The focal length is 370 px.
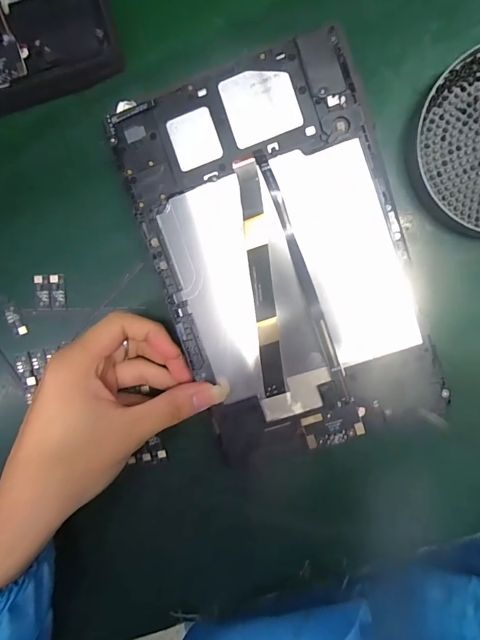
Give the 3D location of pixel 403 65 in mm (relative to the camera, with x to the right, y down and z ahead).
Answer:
(104, -162, 236)

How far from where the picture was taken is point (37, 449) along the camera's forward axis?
0.715ft

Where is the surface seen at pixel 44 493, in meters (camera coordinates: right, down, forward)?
(-0.113, 0.100, 0.216)

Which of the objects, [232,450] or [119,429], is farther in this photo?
[232,450]

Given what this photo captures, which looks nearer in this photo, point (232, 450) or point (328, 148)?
point (328, 148)

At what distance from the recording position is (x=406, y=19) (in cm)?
23.1

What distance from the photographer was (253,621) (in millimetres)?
280

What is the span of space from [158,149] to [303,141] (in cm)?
9.1

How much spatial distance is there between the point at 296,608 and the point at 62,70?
41.9cm

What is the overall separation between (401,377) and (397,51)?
8.11 inches

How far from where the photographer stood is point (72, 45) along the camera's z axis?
9.48 inches

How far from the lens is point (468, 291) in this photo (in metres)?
0.254

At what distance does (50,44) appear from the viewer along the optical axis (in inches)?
9.50

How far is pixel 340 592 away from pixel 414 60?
376 millimetres

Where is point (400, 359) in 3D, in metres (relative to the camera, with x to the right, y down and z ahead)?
(0.102, 0.025, 0.235)

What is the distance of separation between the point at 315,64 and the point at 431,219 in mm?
122

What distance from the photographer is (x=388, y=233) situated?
0.231 metres

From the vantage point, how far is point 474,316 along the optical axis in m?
0.257

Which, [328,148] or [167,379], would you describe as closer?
[328,148]

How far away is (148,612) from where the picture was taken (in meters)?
0.299

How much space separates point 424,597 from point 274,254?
0.262 metres
